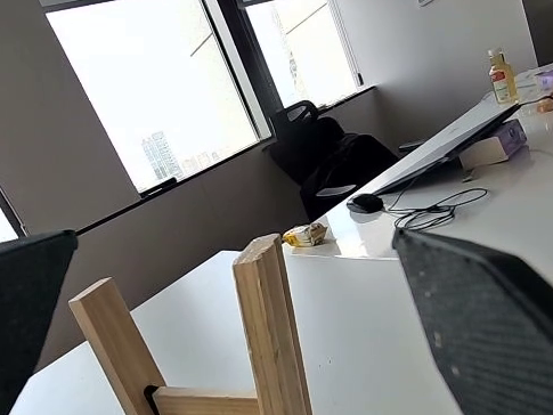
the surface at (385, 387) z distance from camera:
14.4 inches
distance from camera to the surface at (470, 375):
2.7 inches
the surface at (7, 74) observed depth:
49.9 inches
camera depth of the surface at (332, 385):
15.5 inches
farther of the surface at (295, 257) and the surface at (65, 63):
the surface at (65, 63)
